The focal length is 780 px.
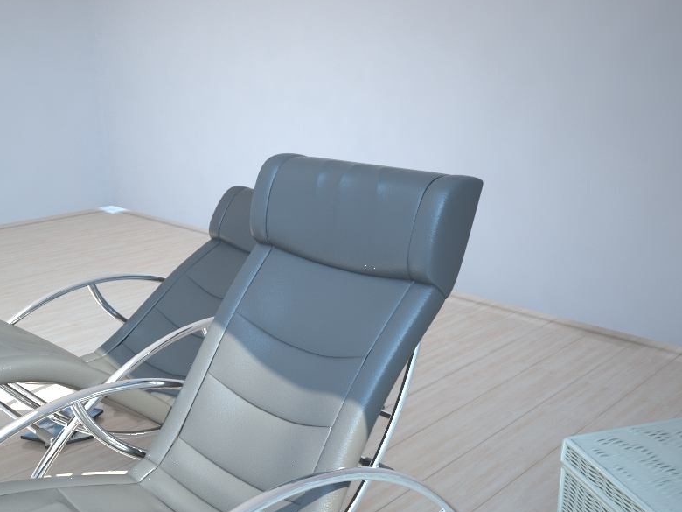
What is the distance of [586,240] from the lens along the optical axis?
430 cm

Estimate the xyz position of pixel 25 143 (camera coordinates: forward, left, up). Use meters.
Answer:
(7.06, 2.85, 1.01)

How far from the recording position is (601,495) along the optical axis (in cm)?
202

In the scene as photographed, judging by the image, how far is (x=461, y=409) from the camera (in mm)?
3475

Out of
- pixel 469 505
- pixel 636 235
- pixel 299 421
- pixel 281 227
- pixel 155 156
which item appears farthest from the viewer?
pixel 155 156

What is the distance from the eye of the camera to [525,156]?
446cm

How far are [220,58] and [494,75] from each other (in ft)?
8.30

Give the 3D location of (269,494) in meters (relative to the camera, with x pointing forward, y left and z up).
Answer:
(1.64, 0.15, -0.51)

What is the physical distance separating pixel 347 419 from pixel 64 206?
6173mm

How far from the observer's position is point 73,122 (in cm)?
735

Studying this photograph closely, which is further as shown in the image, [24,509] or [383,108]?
[383,108]

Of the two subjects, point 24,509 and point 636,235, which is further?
point 636,235

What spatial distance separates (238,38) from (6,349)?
410 cm

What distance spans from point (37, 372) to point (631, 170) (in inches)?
122

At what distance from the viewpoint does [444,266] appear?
78.9 inches

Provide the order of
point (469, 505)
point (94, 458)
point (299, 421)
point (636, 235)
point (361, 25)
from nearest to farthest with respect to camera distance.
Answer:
point (299, 421) → point (469, 505) → point (94, 458) → point (636, 235) → point (361, 25)

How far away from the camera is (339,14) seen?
205 inches

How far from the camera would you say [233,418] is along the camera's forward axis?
2.20 metres

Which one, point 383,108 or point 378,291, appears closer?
point 378,291

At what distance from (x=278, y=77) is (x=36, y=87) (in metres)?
2.63

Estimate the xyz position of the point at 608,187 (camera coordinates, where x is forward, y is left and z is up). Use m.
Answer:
(4.15, -1.44, 0.36)

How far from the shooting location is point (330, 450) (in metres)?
1.92

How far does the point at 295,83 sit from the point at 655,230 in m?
2.78
